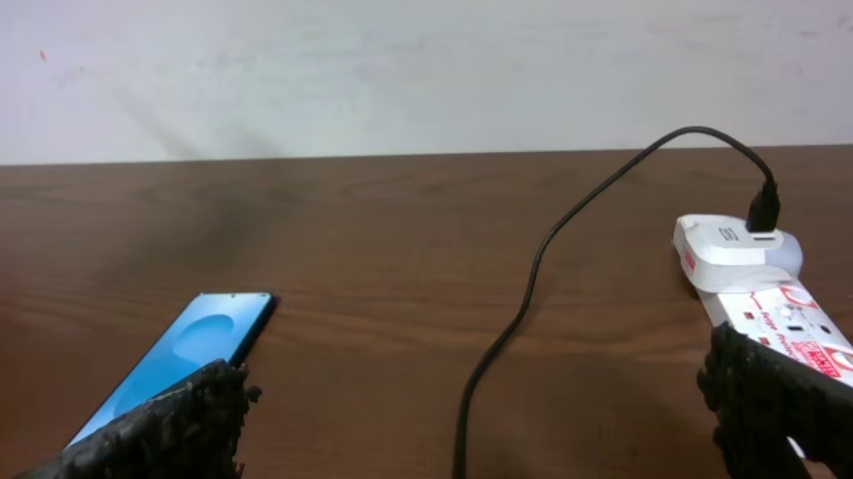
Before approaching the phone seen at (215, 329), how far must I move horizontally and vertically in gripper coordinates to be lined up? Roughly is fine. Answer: 7 inches left; 6 inches down
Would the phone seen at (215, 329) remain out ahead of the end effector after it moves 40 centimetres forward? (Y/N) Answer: N
